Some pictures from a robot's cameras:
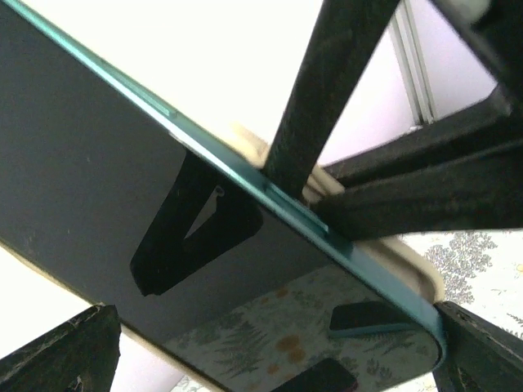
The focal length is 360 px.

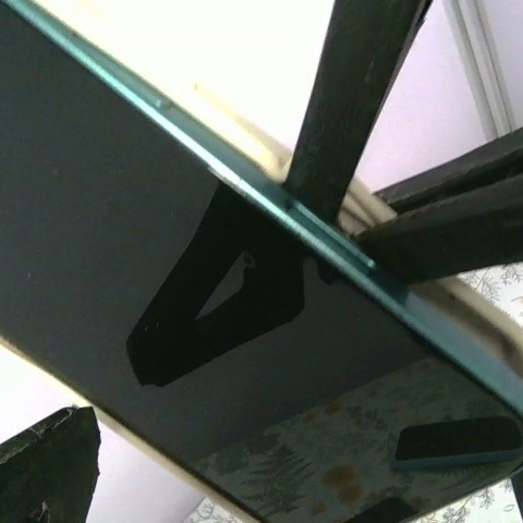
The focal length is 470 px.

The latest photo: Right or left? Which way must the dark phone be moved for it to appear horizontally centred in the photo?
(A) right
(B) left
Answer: (B)
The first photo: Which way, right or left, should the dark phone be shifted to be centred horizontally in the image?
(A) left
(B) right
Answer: (A)
